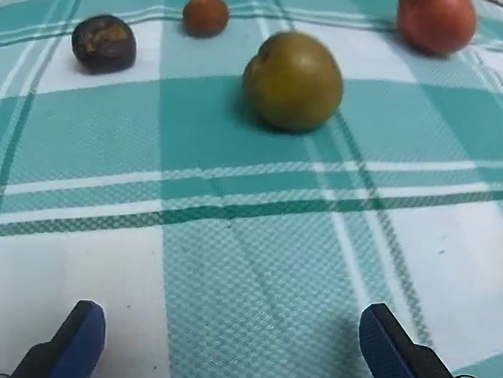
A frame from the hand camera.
<question>how wide the yellowish fruit seen at (290, 82) is?</question>
<answer>approx. 4.6 centimetres</answer>
<question>Looking at this photo, what's the depth of the small reddish-brown fruit seen at (205, 13)?</question>
<answer>approx. 22.9 centimetres</answer>
